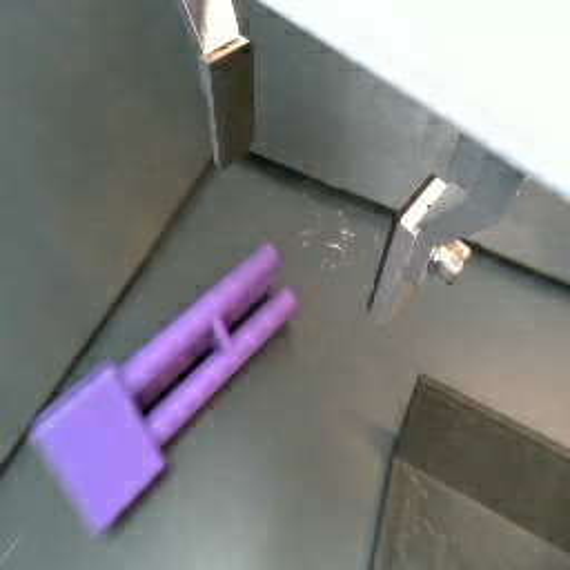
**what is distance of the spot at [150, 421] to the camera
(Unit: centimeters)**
Close to 19.4 centimeters.

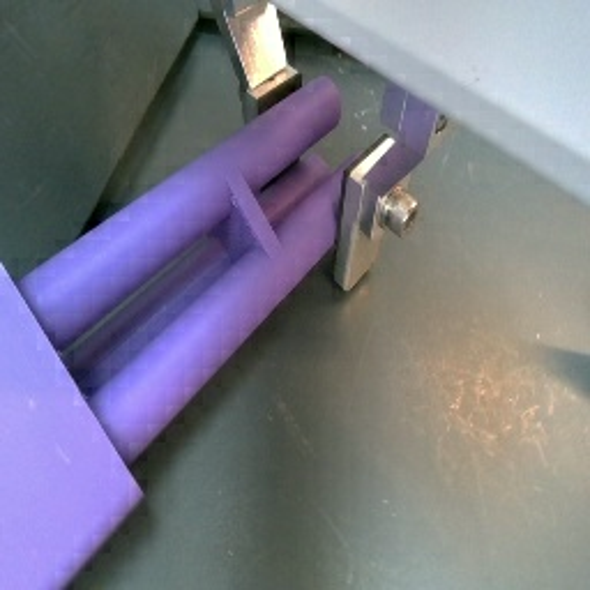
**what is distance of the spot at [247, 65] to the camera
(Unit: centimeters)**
Close to 13.5 centimeters.

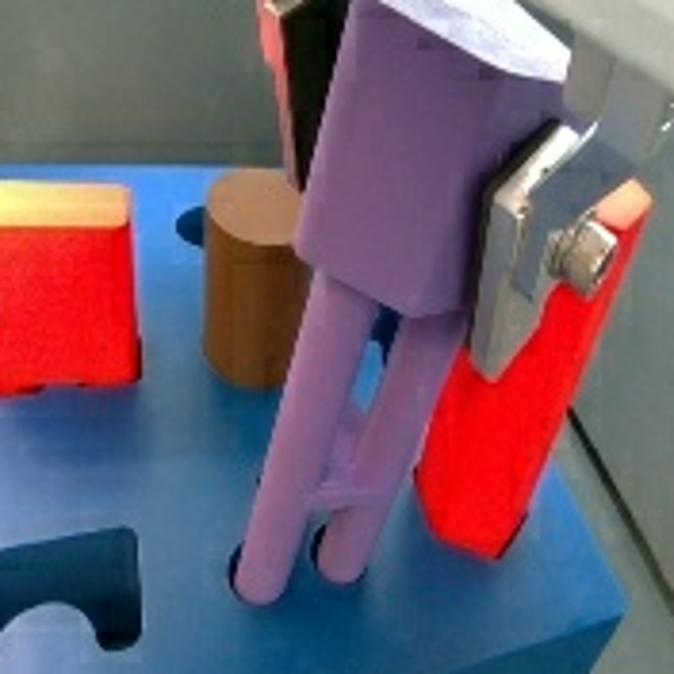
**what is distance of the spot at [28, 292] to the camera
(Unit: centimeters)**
Close to 19.9 centimeters.

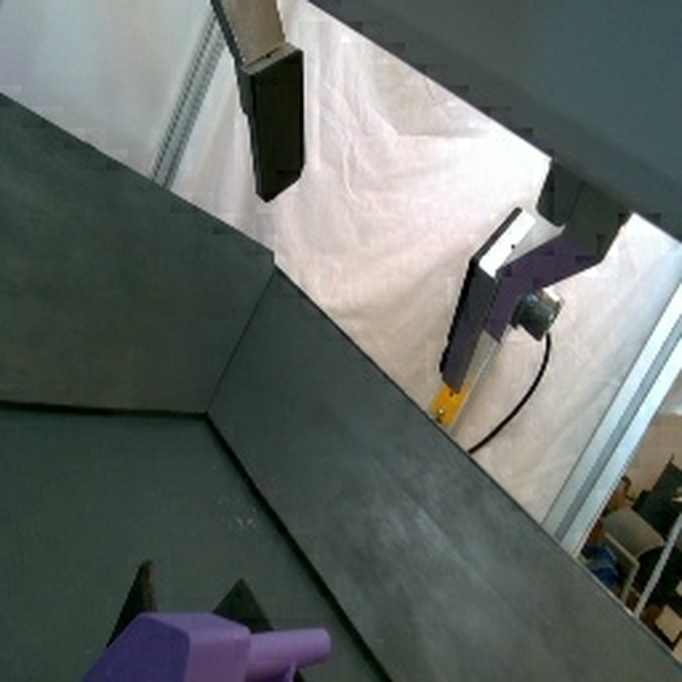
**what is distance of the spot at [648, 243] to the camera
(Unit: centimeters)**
Close to 50.2 centimeters.

